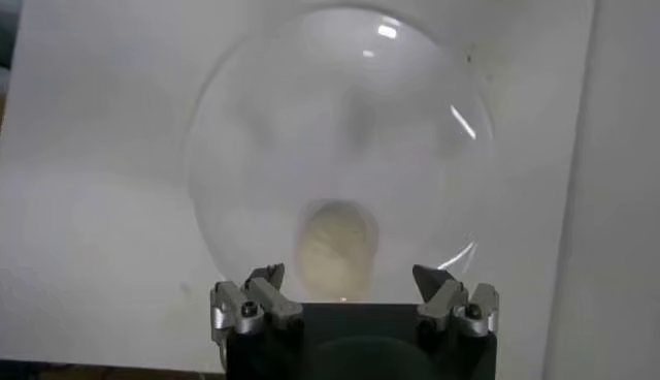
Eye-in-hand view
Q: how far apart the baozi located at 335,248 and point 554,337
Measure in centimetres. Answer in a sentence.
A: The straight-line distance between the baozi located at 335,248 and point 554,337 is 28 cm.
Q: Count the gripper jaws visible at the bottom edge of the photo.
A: two
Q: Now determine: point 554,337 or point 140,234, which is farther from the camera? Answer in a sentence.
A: Between point 554,337 and point 140,234, the object deeper in the scene is point 554,337.
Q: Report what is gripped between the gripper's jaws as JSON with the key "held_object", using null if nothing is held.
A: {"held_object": null}
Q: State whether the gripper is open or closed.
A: open
